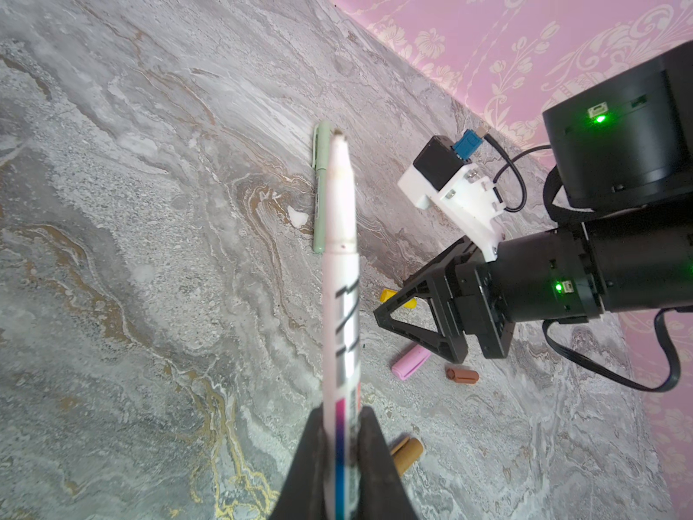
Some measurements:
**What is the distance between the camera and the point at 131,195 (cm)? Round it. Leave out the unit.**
20

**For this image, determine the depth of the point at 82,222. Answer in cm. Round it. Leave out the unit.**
18

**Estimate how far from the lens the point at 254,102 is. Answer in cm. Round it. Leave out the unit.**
28

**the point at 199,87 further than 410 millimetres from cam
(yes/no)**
No.

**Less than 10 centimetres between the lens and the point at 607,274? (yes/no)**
No.

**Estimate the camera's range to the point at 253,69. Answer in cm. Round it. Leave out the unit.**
29

